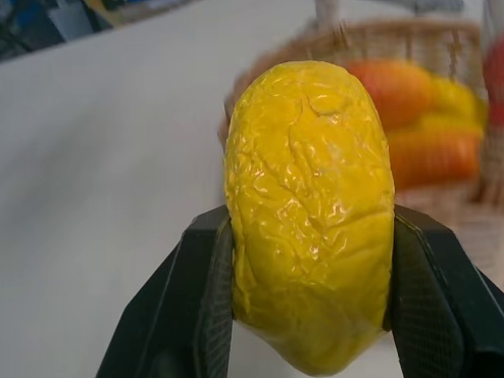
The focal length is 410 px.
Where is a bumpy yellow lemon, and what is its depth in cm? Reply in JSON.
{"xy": [309, 213], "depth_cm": 7.6}
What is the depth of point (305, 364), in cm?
8.2
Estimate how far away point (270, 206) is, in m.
0.078
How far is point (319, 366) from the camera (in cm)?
8.2
